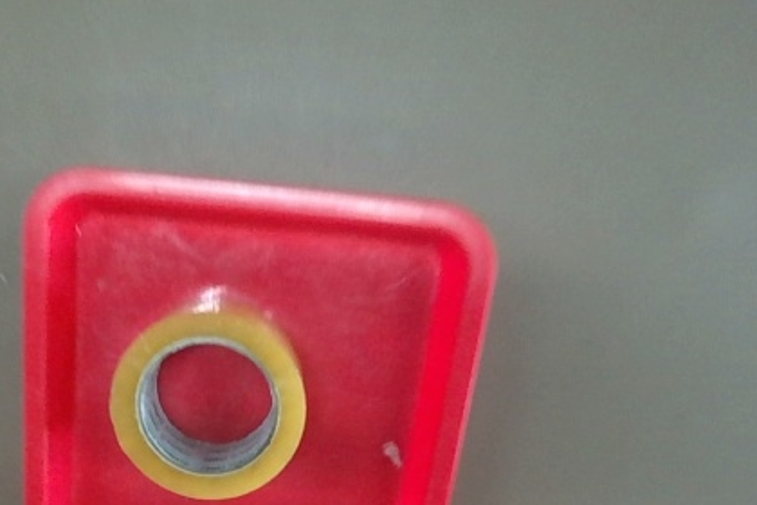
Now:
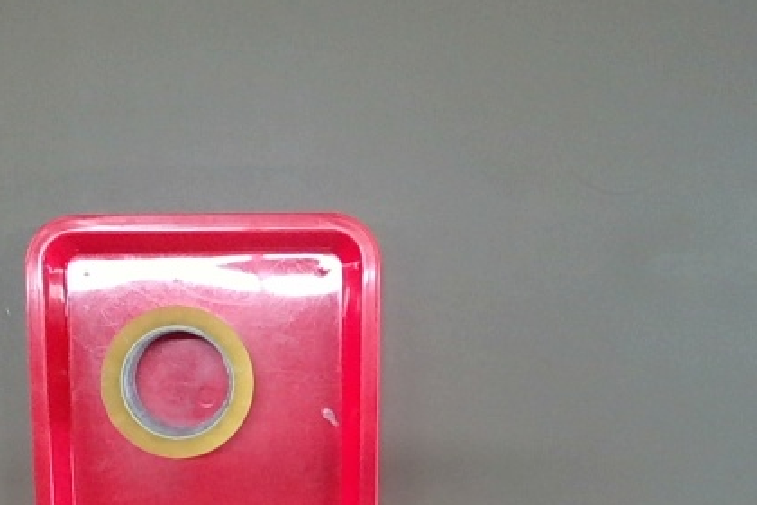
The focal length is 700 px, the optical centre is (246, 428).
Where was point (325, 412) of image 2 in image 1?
[388, 447]
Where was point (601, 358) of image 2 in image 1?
[753, 422]
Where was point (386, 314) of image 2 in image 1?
[487, 337]
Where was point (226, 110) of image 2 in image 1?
[314, 32]
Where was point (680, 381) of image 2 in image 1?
out of view
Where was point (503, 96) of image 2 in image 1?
[714, 49]
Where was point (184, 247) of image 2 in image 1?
[236, 222]
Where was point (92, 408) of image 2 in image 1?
[102, 409]
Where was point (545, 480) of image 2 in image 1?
out of view
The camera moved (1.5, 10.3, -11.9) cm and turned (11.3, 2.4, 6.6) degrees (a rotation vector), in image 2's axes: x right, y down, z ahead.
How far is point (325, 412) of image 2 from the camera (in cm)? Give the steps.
Match in image 1: (388, 447)
Lens distortion: small
With the camera's turn undone = (388, 447) rotated by (-11.3, -2.4, -6.6) degrees = (370, 571)
Parallax in y = 571 - 412 = 159 px
Pixels from centre = 571 - 428 = 143 px
Depth = (focal length * move down - pixels from centre * move ahead) / parallax = (700 * 10.3 - 143 * (-11.9)) / 159 = (7210 - (-1701.7)) / 159 = 8911.7 / 159 = 56.0 cm
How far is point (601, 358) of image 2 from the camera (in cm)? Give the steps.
Match in image 1: (753, 422)
Lens distortion: small
With the camera's turn undone = (753, 422) rotated by (-11.3, -2.4, -6.6) degrees = (718, 503)
Parallax in y = 503 - 358 = 145 px
Pixels from centre = 503 - 428 = 75 px
Depth = (focal length * move down - pixels from centre * move ahead) / parallax = (700 * 10.3 - 75 * (-11.9)) / 145 = (7210 - (-892.5)) / 145 = 8102.5 / 145 = 55.9 cm
